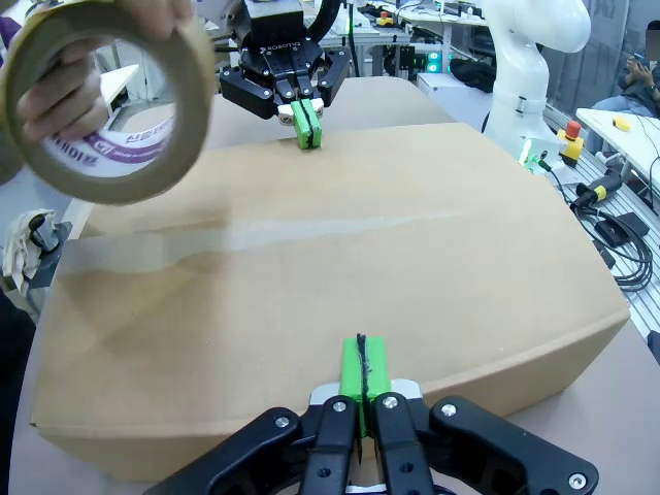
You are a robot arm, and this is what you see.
What's the distance to pixel (304, 317) from the camera position?
A. 18 centimetres B. 32 centimetres
A
Taking depth into account, what's the distance between pixel (140, 220) and pixel (563, 122)?
A. 222 centimetres B. 360 centimetres C. 137 centimetres
B
Find the distance between pixel (563, 122) and the camera.
A. 278 centimetres B. 128 centimetres
A
Need depth of pixel (358, 246) from the camera.
A. 11 centimetres B. 22 centimetres
B
Please report the distance between the lens and pixel (140, 220).
A. 53 centimetres B. 25 centimetres
B
Do you think pixel (428, 350) or pixel (642, 205) is closer to the camera?
A. pixel (642, 205) B. pixel (428, 350)
B
